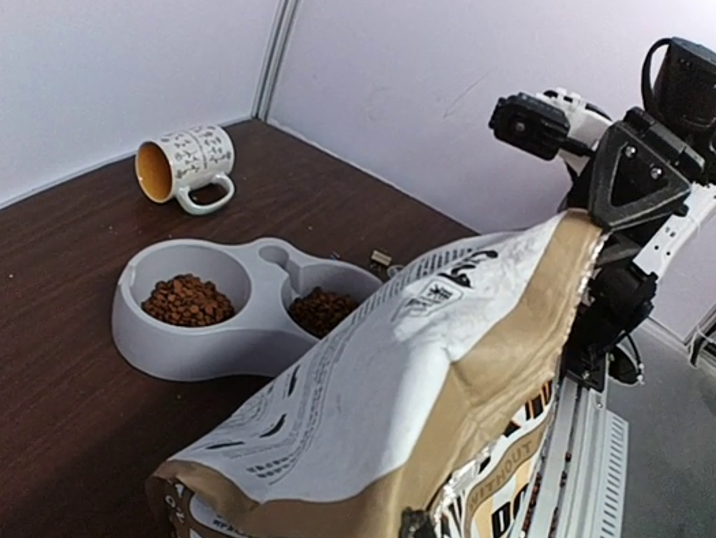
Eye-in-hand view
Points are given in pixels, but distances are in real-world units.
Prompt: Based on this photo, what's the distance between point (x=312, y=123) and point (x=168, y=316)? Round it. Tell me briefly.
Response: About 0.62 m, straight-line.

Prompt: does point (x=168, y=316) sit closer to the lens than point (x=454, y=33) does
(yes/no)
Response: yes

Prompt: Find the depth of point (x=412, y=17). Round it. Tell me briefly.
Response: About 0.75 m from the camera.

Prompt: How far from the camera would you say point (x=63, y=367) is? Round it. Tell me briefly.
Response: 0.36 m from the camera.

Prompt: Compared with point (x=187, y=148), is point (x=312, y=123) closer to the camera? (yes/no)
Response: no

Prompt: Is point (x=82, y=73) less than 1 m from the camera? (yes/no)
Response: yes

